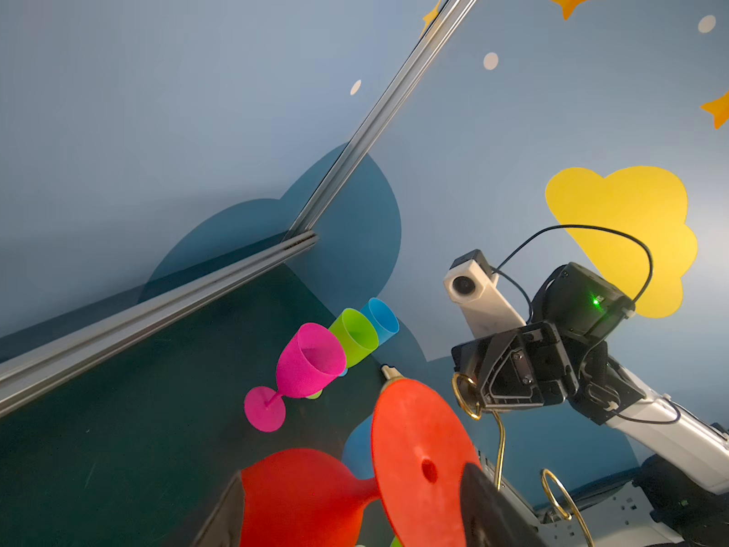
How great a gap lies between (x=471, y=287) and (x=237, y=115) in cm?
28.1

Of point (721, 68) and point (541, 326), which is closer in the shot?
point (541, 326)

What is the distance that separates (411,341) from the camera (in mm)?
820

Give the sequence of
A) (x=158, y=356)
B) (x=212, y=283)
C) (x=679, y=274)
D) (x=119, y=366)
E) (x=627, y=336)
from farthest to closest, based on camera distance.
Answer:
(x=627, y=336), (x=679, y=274), (x=212, y=283), (x=158, y=356), (x=119, y=366)

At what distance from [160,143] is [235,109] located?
0.079 metres

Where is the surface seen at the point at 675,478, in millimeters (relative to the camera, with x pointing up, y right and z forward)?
(-271, 441, 431)

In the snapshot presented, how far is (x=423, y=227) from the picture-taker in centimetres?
72.3

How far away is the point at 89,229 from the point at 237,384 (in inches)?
11.51

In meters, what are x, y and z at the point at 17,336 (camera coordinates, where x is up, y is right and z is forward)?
(-0.054, -0.326, 0.271)

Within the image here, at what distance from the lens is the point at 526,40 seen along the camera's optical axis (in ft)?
1.898

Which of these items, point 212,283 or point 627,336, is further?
point 627,336

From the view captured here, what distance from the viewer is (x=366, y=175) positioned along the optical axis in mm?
721

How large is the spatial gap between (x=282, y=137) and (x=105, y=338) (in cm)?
30.2

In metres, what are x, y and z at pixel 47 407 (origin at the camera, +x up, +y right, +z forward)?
(-0.130, -0.332, 0.298)

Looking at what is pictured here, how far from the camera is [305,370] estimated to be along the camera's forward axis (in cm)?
39.0

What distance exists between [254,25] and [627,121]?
63.5 centimetres

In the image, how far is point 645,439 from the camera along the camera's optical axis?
1.139 feet

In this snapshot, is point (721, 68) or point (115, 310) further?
point (721, 68)

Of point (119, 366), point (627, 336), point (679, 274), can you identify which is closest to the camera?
point (119, 366)

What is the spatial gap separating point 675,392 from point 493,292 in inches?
27.98

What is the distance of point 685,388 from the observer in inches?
26.47

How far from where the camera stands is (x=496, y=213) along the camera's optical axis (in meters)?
0.673

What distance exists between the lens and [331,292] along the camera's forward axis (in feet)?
2.766
